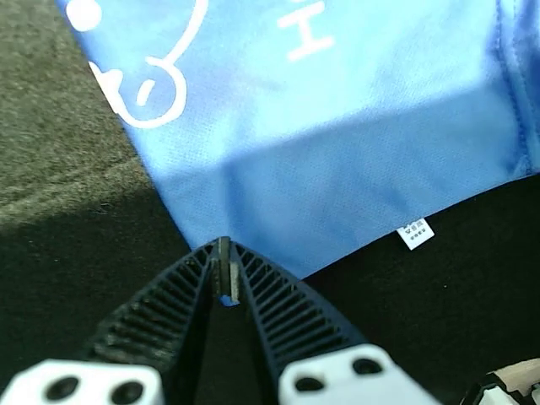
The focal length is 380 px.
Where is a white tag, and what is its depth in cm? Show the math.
Pixel: (413, 234)
Endpoints: (403, 240), (428, 224)
Apparent span = sqrt((428 - 403)**2 + (240 - 224)**2) = 30 px
Physical span ~ 1.5 cm
Distance = focal length * physical span / apparent span = 380 * 1.5 / 30 = 19.0 cm
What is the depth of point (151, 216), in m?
0.186
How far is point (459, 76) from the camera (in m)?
0.178
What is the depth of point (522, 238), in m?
0.206
